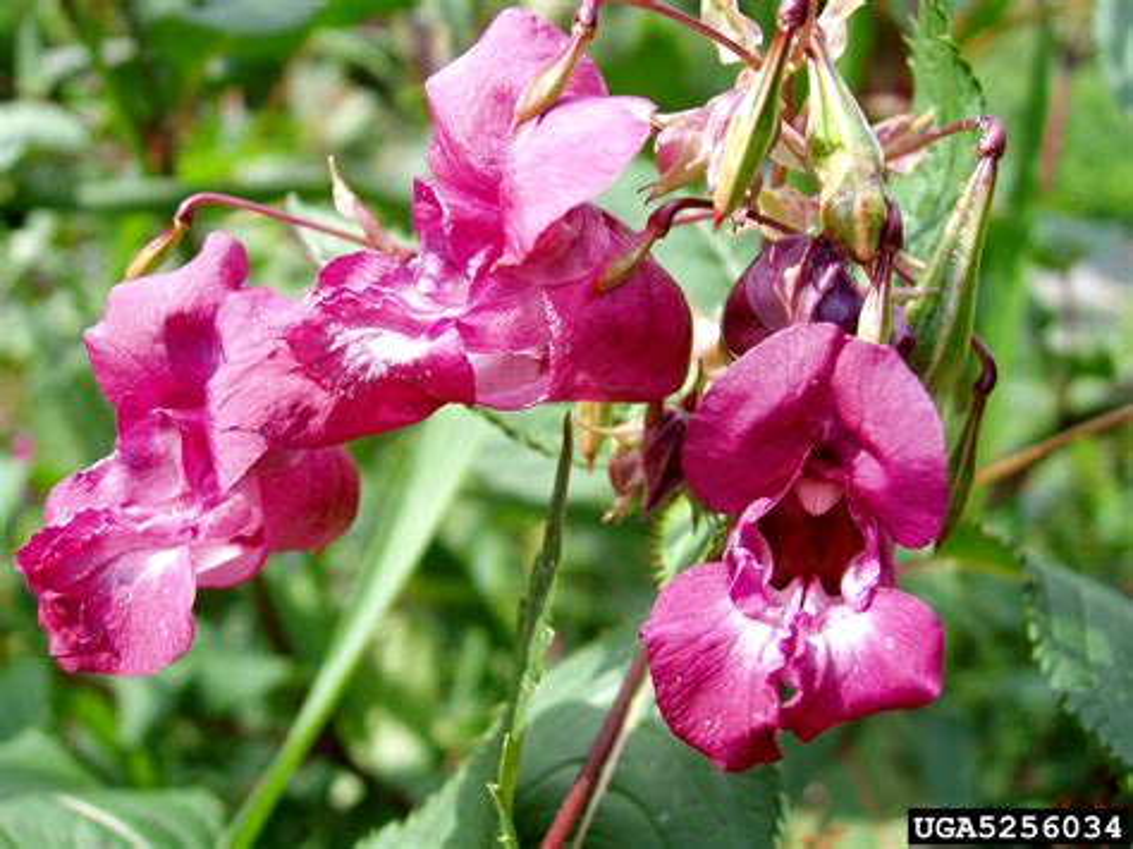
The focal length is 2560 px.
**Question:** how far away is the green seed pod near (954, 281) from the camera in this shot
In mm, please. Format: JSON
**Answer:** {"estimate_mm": 214}

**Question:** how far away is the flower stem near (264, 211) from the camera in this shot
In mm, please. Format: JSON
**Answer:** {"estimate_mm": 244}

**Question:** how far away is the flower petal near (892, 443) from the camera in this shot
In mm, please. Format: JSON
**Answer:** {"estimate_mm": 207}

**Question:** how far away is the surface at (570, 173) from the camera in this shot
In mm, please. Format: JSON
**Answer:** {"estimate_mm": 208}

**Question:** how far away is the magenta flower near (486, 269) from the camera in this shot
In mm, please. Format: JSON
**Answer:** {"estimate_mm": 220}

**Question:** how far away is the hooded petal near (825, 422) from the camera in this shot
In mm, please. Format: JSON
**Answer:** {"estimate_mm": 212}

